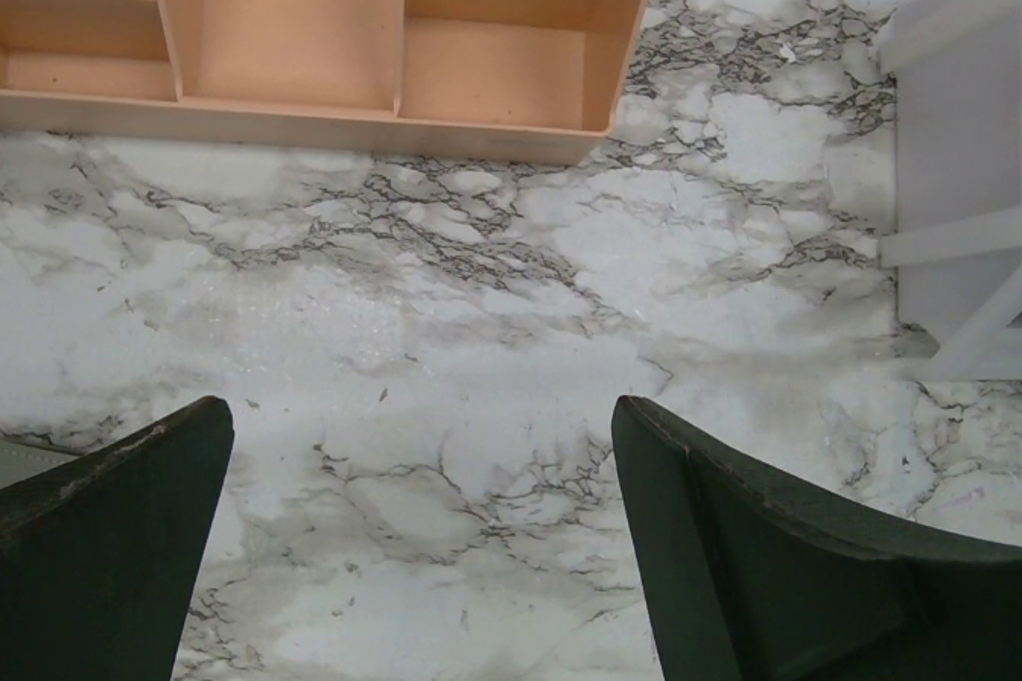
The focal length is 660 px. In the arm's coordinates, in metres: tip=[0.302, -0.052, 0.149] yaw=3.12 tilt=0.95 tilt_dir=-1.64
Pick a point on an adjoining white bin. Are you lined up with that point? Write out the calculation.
Adjoining white bin: at (993, 192)
Where the gripper would land if it went straight down: (416, 395)
Gap right in the picture ~ 0.215 m
Gap up in the picture ~ 0.076 m
Picture right, in the arm's axes = (cos(yaw), sin(yaw)) = (cos(3.12), sin(3.12)) = (-1.000, 0.022)
Picture up, in the arm's axes = (-sin(yaw), cos(yaw)) = (-0.022, -1.000)
Move = gap right * picture right + gap up * picture up = 0.215 * (-1.000, 0.022) + 0.076 * (-0.022, -1.000) = (-0.217, -0.071) m
Goal = tip + move = (0.302, -0.052) + (-0.217, -0.071) = (0.085, -0.123) m
Length of the move = sqrt((-0.217)**2 + (-0.071)**2) = 0.228 m
Lined up (within 0.02 m)? 0.228 >= 0.02, so no
